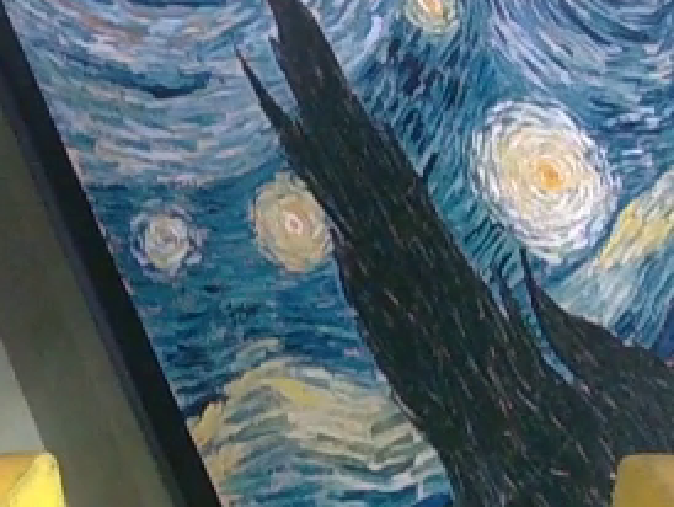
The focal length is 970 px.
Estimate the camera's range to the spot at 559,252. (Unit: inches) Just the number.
7.0
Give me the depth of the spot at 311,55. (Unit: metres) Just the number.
0.166
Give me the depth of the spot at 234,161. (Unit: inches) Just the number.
6.1
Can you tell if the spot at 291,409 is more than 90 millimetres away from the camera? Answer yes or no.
yes
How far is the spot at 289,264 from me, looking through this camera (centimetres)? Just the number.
15.4
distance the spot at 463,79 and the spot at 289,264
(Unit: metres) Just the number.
0.052
